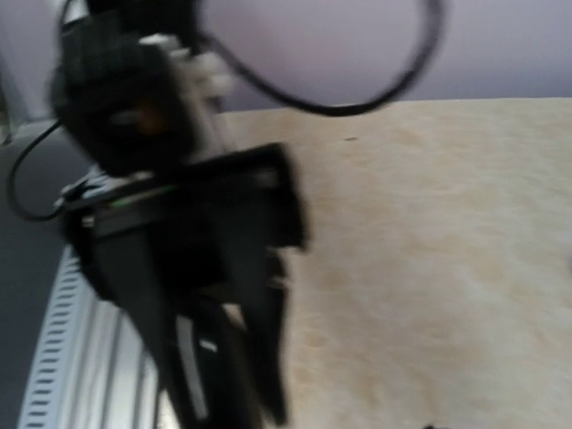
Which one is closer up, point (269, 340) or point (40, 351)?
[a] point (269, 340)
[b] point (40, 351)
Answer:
a
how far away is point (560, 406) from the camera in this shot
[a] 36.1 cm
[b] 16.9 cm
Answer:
a
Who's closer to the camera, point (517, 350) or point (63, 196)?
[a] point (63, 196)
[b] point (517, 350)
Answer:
b
